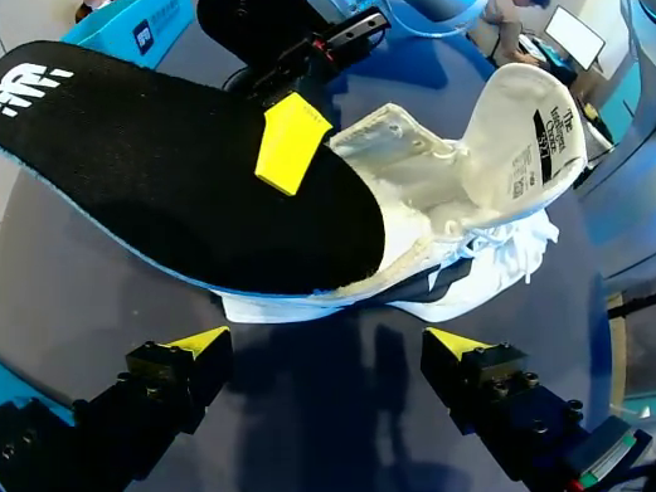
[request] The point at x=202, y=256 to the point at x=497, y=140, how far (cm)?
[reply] 13.9 centimeters
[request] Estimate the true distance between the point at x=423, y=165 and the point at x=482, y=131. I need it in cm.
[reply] 4.0 centimeters
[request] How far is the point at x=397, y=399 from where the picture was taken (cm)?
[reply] 17.3 centimeters
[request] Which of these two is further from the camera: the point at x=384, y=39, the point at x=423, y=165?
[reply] the point at x=384, y=39
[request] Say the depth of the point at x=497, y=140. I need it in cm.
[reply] 10.5 centimeters
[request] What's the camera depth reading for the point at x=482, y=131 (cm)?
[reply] 11.1 centimeters
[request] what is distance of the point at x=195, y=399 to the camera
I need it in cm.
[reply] 6.6 centimeters
